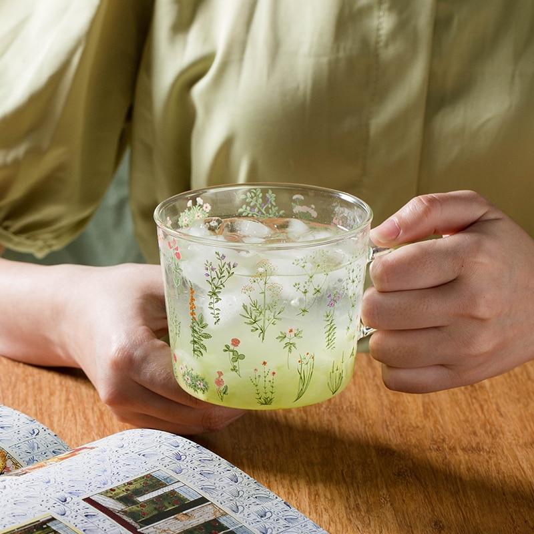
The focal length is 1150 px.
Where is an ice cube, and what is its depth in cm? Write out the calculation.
Pixel: (247, 228)
Endpoints: (224, 225), (271, 231)
Size in the image = √((271 − 224)² + (231 − 225)²) = 47 px
True size ≈ 2.3 cm
Distance = focal length × true size / size in the image = 1150 × 2.3 / 47 = 56.3 cm
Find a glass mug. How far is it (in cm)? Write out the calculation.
Pixel: (264, 292)
Endpoints: (264, 183), (264, 408)
Size in the image = 408 − 183 = 225 px
True size ≈ 9.9 cm
Distance = focal length × true size / size in the image = 1150 × 9.9 / 225 = 50.6 cm
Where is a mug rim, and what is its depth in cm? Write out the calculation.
Pixel: (263, 245)
Endpoints: (153, 215), (372, 215)
Size in the image = 372 − 153 = 219 px
True size ≈ 9.8 cm
Distance = focal length × true size / size in the image = 1150 × 9.8 / 219 = 51.5 cm
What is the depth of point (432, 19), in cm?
72.6
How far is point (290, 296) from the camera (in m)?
0.495
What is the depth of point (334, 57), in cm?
74.6
